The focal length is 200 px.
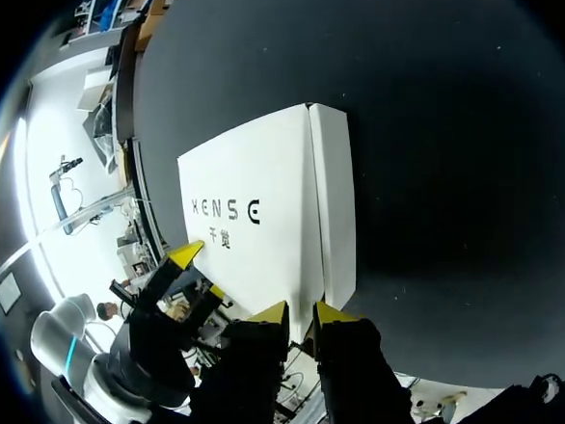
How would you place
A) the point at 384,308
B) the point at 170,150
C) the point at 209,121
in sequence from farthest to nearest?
the point at 170,150, the point at 209,121, the point at 384,308

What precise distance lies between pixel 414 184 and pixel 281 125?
0.284 ft

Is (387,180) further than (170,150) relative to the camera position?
No

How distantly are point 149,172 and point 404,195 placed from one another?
0.644 meters

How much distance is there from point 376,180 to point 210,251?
0.533 ft

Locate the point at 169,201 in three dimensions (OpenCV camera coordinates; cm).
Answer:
(-27.3, -2.8, 43.5)

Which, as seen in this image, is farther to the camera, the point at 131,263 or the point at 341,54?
the point at 131,263

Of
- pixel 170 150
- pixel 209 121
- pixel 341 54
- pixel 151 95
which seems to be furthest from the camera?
pixel 151 95

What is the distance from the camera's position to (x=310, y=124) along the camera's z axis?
0.098 m

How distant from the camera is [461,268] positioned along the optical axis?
0.300 ft

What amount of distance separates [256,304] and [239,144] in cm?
11.1

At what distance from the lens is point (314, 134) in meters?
0.099

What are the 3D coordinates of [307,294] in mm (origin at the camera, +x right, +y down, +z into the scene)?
(13, 46, 106)

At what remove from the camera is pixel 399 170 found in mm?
108

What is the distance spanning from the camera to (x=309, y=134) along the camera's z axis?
0.326 ft

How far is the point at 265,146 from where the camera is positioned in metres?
0.109

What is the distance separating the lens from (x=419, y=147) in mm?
95

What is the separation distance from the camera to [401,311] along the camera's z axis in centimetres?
13.0

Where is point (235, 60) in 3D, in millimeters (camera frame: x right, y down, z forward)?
(-53, -163, 169)

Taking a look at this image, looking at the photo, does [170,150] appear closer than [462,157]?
No

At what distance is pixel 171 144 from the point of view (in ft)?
1.103

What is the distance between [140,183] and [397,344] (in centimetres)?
144.7

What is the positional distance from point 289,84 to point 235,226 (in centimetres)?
11.9
